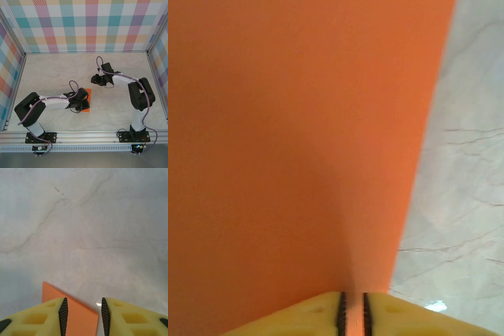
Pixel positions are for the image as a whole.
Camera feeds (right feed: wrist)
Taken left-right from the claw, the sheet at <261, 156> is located 2.2 cm left.
